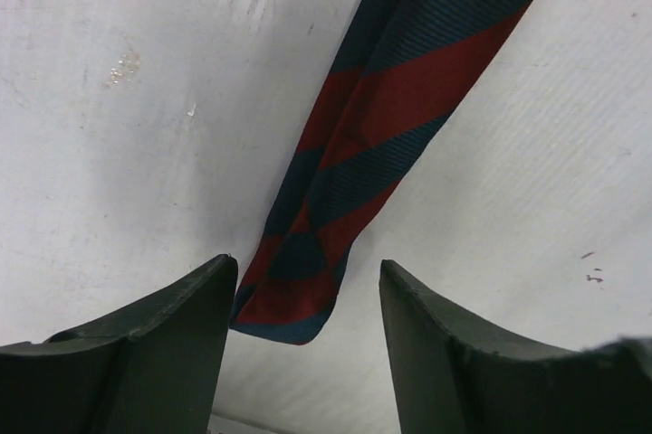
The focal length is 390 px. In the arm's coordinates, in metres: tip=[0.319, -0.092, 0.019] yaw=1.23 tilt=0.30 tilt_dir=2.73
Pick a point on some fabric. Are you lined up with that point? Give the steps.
Fabric: at (421, 44)
Spot straight below the gripper: (306, 257)
Offset right in the image ≈ 0.035 m
Offset up in the image ≈ 0.077 m
Image right, in the arm's axes = (cos(yaw), sin(yaw)) = (cos(1.23), sin(1.23)) = (0.334, 0.942)
Image up, in the arm's axes = (-sin(yaw), cos(yaw)) = (-0.942, 0.334)
Move = offset right · image right + offset up · image up = 0.035 · (0.334, 0.942) + 0.077 · (-0.942, 0.334) = (-0.061, 0.059) m
New position = tip + move = (0.319, -0.092) + (-0.061, 0.059) = (0.258, -0.033) m
Distance to move = √((-0.061)² + 0.059²) = 0.085 m
Lined up (within 0.02 m)? 0.085 ≥ 0.02, so no
